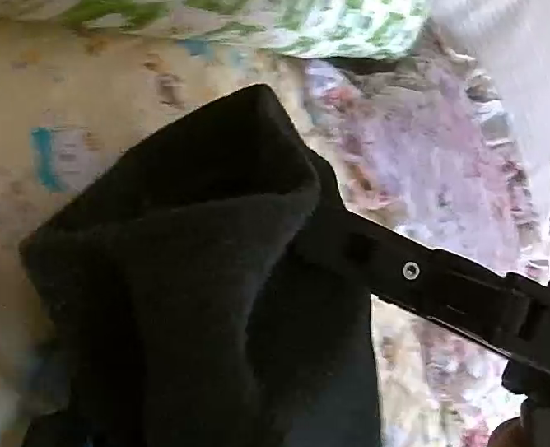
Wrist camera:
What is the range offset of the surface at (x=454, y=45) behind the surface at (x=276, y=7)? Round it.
0.30 m
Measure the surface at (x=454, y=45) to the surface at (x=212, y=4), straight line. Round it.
0.45 m
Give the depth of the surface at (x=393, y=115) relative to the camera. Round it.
0.44 m
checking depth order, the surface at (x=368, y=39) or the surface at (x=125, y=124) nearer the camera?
the surface at (x=125, y=124)
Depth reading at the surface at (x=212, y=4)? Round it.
0.18 m
